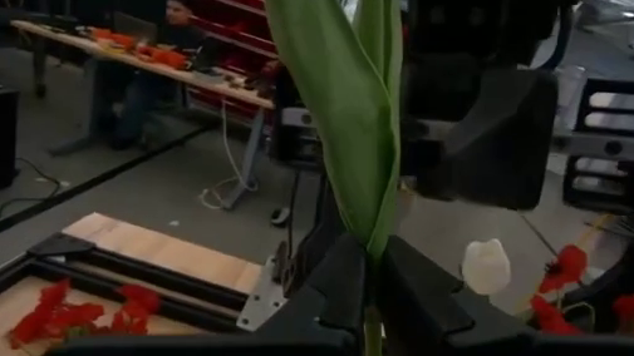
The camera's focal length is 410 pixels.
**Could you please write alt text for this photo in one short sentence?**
A black gripper holds a green leafy stem in a workshop, with red and white flowers nearby.

**Hey, which is nearer the camera, the spot at pixel <133, 167> or the spot at pixel <337, 228>?**
The spot at pixel <337, 228>

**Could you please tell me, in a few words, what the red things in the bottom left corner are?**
Red flowers

**please estimate depth for the long leaf at <337, 94>**
3.8 in

**How far from the camera would you say the spot at pixel <99, 53> is?**
101.6 in

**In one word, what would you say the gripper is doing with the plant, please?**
Holding

